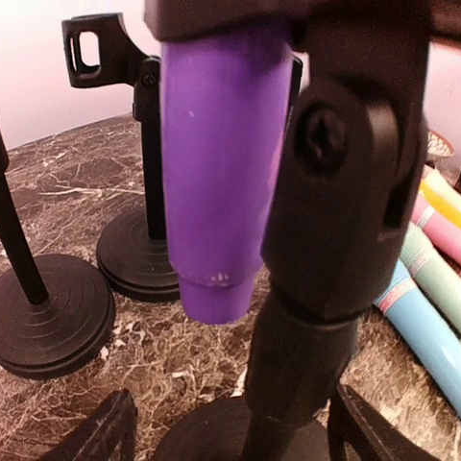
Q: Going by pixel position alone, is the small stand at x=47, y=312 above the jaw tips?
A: Yes.
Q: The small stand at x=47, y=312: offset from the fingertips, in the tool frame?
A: Left by 5.0 inches, then down by 1.9 inches, then forward by 4.0 inches.
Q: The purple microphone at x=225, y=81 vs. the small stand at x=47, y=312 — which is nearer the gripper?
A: The purple microphone.
